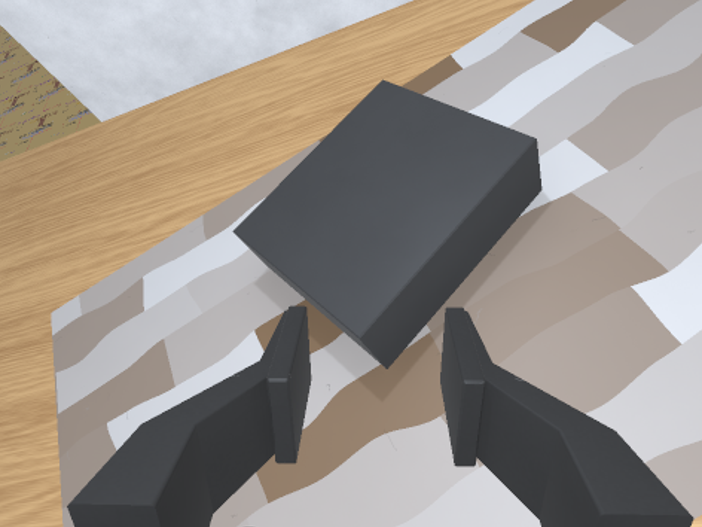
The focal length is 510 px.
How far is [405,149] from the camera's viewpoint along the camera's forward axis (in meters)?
0.289

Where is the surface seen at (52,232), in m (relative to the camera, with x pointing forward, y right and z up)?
(0.459, -0.266, 0.027)

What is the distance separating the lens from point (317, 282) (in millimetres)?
264

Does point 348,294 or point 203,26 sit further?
point 203,26

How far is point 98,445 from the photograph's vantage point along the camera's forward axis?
1.049 ft

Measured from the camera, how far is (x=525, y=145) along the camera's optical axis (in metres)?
0.260

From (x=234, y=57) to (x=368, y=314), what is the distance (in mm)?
660

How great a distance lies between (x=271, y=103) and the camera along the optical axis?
17.23 inches

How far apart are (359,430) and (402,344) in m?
0.050

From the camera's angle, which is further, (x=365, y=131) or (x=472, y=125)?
(x=365, y=131)

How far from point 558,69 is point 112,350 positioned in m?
0.361

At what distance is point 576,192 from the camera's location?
28.6 cm

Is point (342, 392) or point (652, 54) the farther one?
point (652, 54)

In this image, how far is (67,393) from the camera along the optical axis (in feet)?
1.156

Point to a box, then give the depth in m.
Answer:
(393, 213), 0.269 m

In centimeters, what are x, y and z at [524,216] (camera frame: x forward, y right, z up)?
(29.1, 10.0, 2.7)

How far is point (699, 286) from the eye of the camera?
9.32 inches

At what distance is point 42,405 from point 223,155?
22.8 cm
